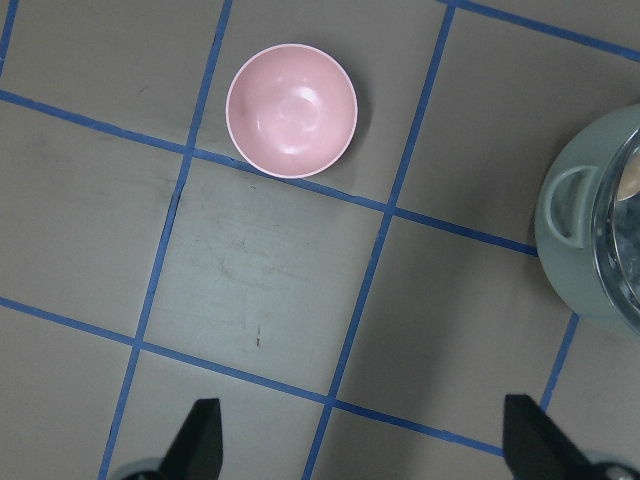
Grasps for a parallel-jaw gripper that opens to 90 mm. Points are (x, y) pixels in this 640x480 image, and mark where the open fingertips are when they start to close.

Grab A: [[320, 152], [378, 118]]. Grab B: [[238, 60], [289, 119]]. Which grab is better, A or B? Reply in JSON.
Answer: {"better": "B", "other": "slips"}

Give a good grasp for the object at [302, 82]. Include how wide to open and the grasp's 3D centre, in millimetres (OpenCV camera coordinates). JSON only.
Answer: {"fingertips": [[298, 114], [357, 80]], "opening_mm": 72, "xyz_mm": [4, -152, 494]}

